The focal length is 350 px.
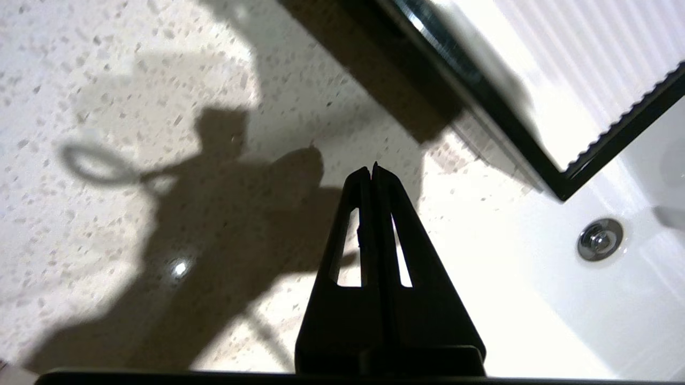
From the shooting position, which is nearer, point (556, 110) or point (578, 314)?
point (556, 110)

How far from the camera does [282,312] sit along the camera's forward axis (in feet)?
0.724

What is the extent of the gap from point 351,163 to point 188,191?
3.50 inches

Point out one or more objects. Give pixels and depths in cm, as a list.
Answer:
- box (588, 64): 12.4 cm

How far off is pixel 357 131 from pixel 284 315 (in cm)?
12.4

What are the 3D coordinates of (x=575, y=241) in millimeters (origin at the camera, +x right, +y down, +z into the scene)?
(273, 51, 406)

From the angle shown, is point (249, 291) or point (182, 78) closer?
point (182, 78)

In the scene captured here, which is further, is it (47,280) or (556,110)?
(47,280)

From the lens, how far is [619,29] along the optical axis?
0.400 feet

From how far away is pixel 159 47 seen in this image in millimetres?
162

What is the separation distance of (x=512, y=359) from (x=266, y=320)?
1.259ft

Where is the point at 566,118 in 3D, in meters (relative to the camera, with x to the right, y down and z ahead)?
(0.083, -0.029, 0.128)

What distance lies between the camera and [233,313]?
8.50 inches

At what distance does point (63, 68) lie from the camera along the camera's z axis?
0.522 ft

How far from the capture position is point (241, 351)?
0.227m

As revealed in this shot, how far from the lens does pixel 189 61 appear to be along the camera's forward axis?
0.543ft

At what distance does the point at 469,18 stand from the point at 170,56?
0.434 feet

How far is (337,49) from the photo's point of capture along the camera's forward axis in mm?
173
